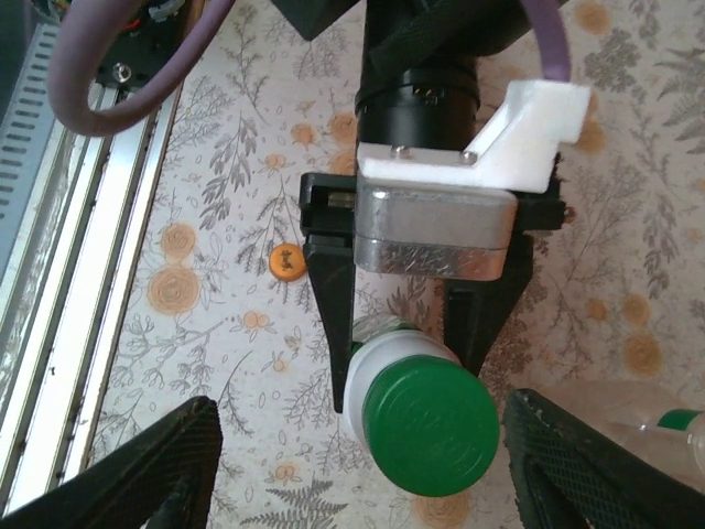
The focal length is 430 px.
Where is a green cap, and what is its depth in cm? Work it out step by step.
Pixel: (430, 413)
Edge pixels: (405, 359), (458, 491)
Size in the image = sqrt((458 - 405)**2 + (491 - 359)**2) = 142 px
True size ~ 4.0 cm
Depth = focal length * true size / size in the image = 430 * 4.0 / 142 = 12.1 cm
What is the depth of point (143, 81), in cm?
36.8
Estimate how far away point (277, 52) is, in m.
0.400
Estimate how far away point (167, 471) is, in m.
0.070
